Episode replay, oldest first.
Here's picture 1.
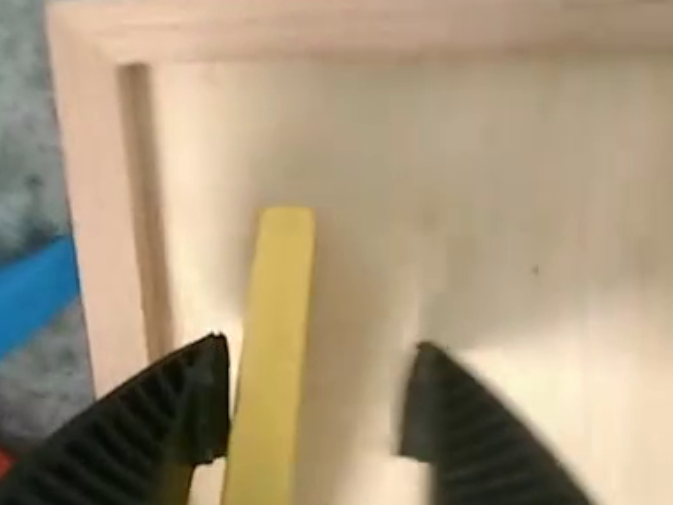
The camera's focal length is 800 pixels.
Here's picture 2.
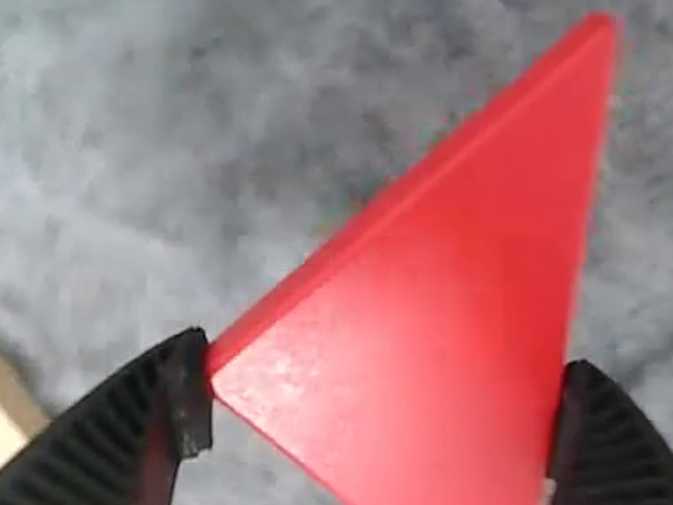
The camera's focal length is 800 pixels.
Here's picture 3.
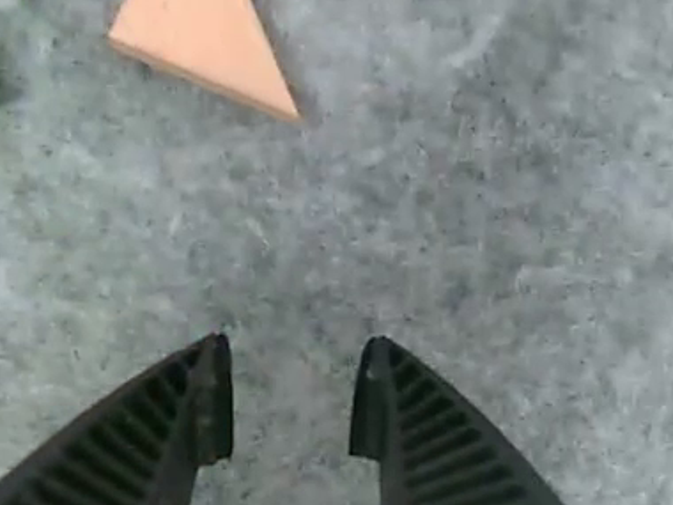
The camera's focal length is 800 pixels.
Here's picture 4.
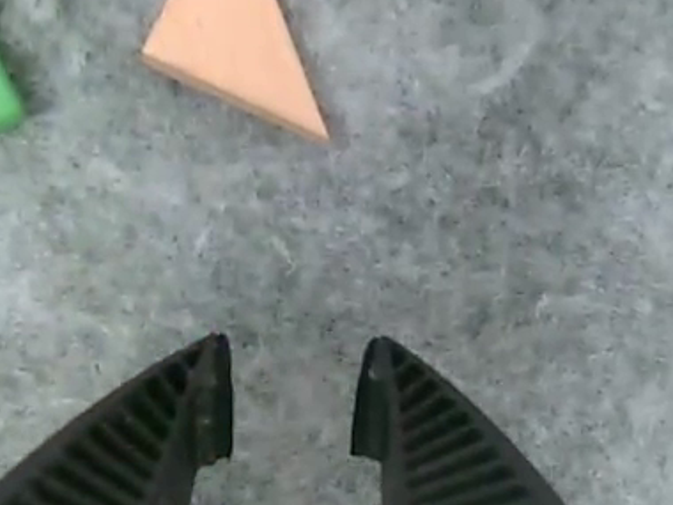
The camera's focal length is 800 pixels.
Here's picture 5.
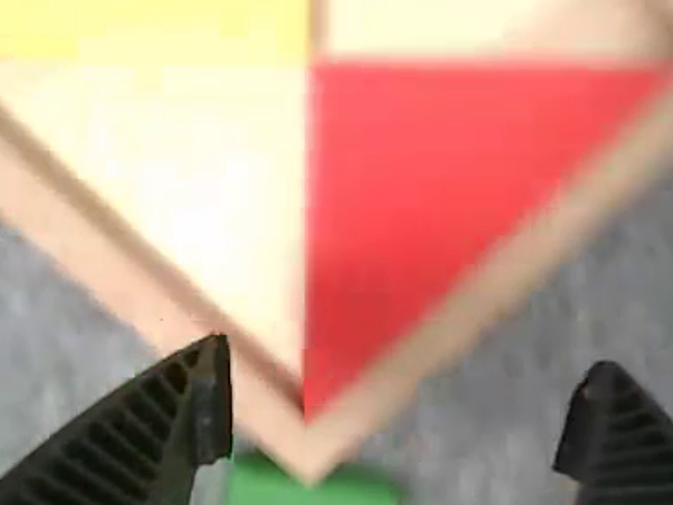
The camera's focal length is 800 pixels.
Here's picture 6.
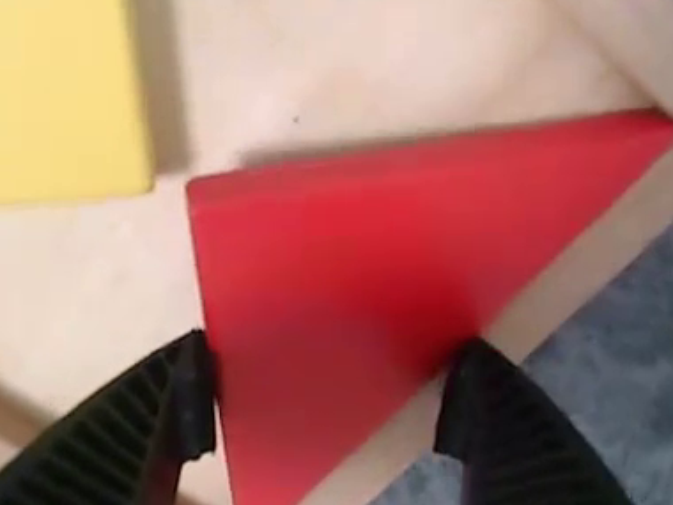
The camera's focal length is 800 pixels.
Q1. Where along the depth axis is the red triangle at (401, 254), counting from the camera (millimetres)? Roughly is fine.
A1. 113 mm.

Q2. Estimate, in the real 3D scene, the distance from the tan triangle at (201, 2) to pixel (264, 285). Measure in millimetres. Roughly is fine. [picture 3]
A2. 51 mm.

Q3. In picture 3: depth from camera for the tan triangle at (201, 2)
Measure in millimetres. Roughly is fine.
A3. 134 mm.

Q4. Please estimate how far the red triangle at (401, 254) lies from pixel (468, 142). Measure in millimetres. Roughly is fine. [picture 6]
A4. 18 mm.

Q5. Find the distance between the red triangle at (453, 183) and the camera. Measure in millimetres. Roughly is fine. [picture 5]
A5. 153 mm.

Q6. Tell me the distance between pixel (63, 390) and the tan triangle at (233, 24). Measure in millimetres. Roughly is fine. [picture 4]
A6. 69 mm.

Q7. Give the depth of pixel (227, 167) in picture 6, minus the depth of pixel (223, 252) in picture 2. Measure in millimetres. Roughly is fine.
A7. -23 mm.

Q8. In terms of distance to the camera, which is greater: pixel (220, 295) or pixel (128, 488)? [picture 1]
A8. Pixel (220, 295).

